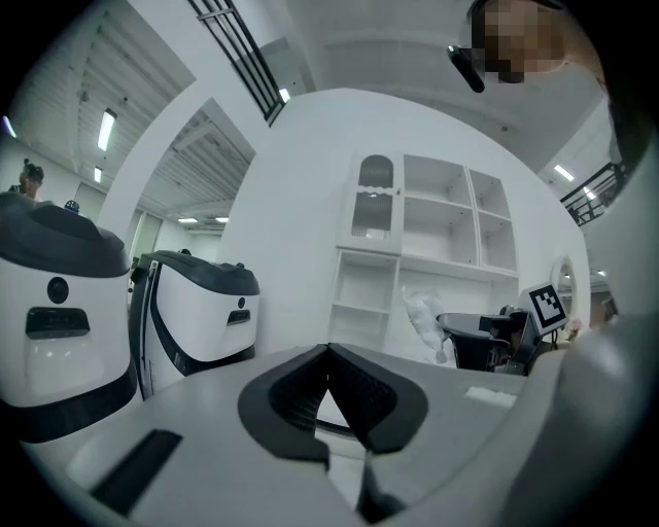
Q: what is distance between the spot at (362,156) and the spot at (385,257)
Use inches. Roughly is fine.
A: Around 25 inches, point to point.
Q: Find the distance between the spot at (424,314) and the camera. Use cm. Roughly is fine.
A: Maybe 19 centimetres.
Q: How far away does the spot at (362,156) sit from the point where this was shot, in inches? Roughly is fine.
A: About 32 inches.
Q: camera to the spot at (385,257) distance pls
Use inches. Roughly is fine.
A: I'd say 27 inches.
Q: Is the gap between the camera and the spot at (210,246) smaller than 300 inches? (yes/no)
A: Yes.
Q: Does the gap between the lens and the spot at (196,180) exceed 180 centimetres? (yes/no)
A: Yes.
